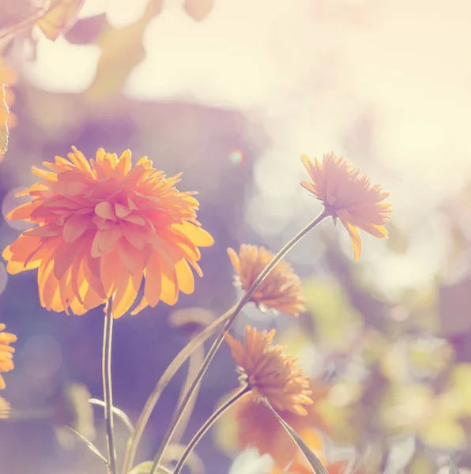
Q: Depth estimate for the orange flower at [107, 234], please. (Unit: meters) Number only.
A: 0.287
Q: I want to know how far the green leaf at [116, 412] is from the camera. (Unit: meters) Number only.
A: 0.324
Q: What's the camera depth reading for the orange petal at [152, 280]? (Unit: meters) Number only.
A: 0.298
